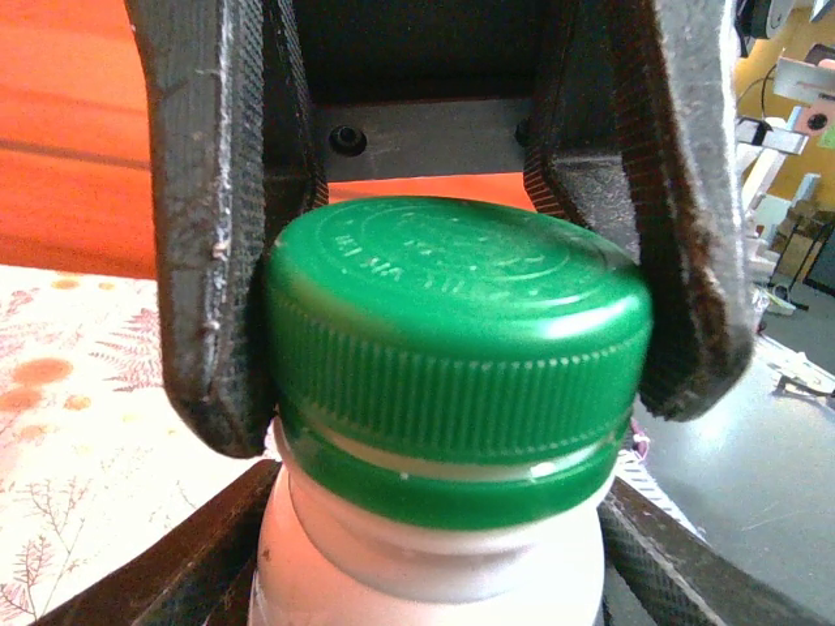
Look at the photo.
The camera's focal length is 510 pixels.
Query: Planning a pinch grasp: is the green cap at (458,326) narrower than the 3 centimetres finger gap? Write 1 for yes and 0 for no.
Result: 0
Query: For this image, determine the depth of the white bottle at (431,561). (Unit: centimeters) Leave out the unit.
Result: 6.0
Query: So how far away from us is the green cap at (458,326) in this picture (centimeters)? Leave out the unit.
Result: 4.8
